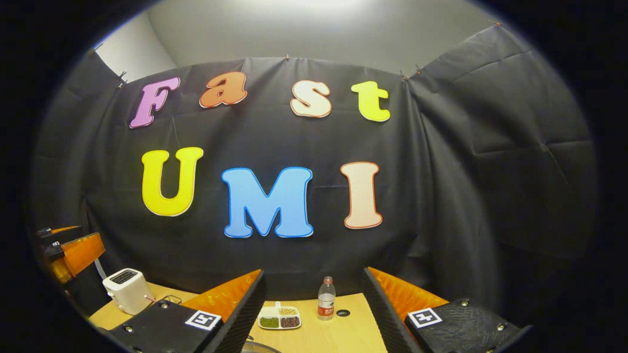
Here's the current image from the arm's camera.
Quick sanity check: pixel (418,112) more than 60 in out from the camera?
No.
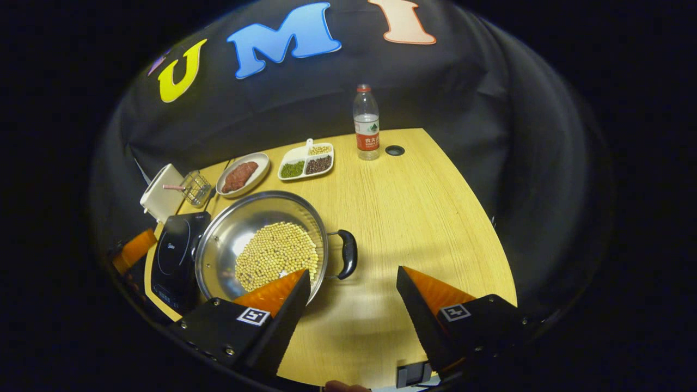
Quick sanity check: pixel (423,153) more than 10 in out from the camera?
Yes.
